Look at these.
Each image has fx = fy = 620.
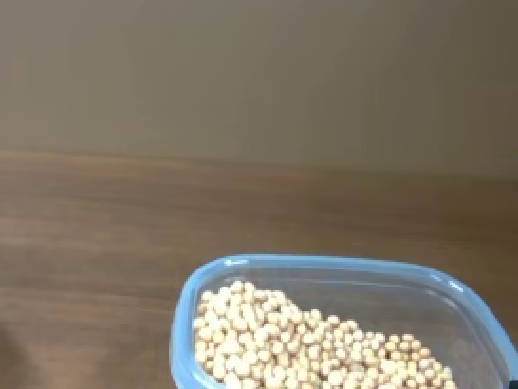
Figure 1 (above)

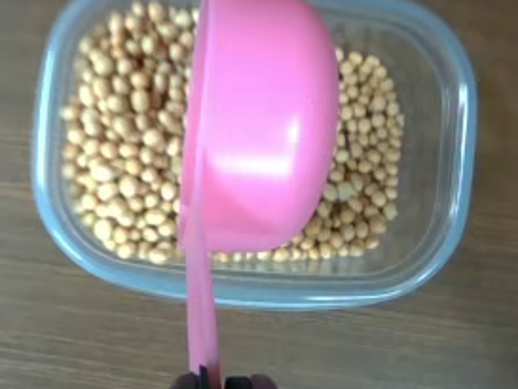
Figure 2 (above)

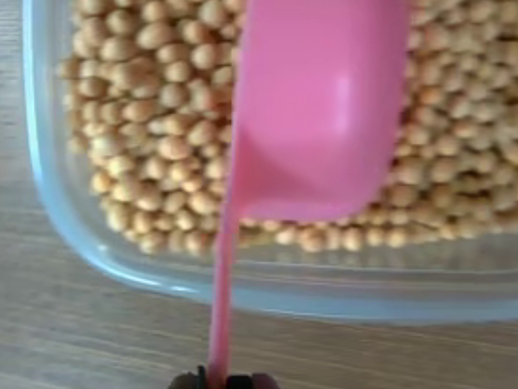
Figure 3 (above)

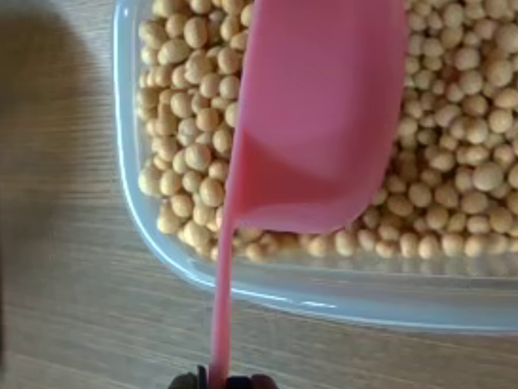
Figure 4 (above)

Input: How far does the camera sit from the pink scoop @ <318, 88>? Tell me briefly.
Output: 12.9 centimetres.
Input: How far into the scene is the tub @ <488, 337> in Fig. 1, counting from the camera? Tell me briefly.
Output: 30.9 centimetres.
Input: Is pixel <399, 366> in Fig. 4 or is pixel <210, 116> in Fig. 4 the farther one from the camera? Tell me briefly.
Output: Pixel <399, 366> in Fig. 4, I'd say.
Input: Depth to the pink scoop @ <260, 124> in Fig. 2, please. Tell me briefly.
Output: About 12.7 centimetres.
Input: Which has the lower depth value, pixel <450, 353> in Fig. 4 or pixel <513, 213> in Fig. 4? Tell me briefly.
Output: Pretty sure it's pixel <513, 213> in Fig. 4.
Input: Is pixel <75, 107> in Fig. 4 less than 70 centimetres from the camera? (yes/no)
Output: Yes
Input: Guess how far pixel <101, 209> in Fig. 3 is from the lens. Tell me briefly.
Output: The camera is 16.9 centimetres from pixel <101, 209> in Fig. 3.
